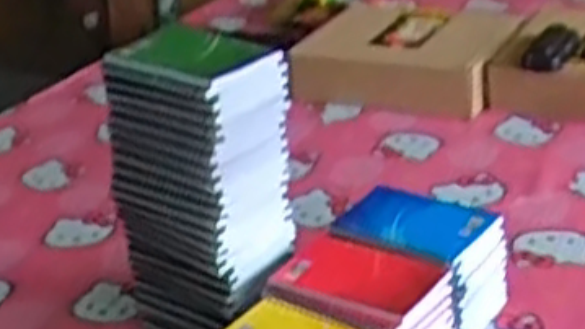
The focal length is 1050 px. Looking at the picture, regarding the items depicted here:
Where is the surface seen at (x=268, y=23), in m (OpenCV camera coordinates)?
(-0.042, -0.242, 1.796)

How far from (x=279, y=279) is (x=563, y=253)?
1.141 ft

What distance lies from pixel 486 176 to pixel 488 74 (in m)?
0.190

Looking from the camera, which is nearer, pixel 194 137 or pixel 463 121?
pixel 194 137

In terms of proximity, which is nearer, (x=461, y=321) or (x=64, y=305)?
(x=461, y=321)

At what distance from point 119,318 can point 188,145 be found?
26.8 cm

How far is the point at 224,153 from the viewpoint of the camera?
2.746 ft

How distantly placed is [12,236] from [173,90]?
498 millimetres

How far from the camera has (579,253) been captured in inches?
43.01

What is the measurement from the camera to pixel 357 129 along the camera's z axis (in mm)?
1461

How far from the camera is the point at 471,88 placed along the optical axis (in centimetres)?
140.5

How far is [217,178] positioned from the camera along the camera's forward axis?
33.42 inches

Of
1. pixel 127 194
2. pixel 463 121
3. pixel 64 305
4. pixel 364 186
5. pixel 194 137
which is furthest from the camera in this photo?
pixel 463 121

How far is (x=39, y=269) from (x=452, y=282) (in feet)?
1.644

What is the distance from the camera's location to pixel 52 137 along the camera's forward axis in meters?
1.537

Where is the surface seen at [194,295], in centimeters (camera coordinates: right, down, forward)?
(-8.7, 11.6, 93.3)

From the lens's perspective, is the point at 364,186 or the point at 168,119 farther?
the point at 364,186

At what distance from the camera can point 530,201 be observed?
118.7cm

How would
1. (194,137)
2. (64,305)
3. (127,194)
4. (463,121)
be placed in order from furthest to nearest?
(463,121), (64,305), (127,194), (194,137)

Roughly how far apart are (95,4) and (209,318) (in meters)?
1.856

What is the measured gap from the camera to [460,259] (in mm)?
904

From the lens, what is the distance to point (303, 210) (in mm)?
1219

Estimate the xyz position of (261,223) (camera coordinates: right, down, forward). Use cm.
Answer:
(-2.7, 5.1, 90.2)
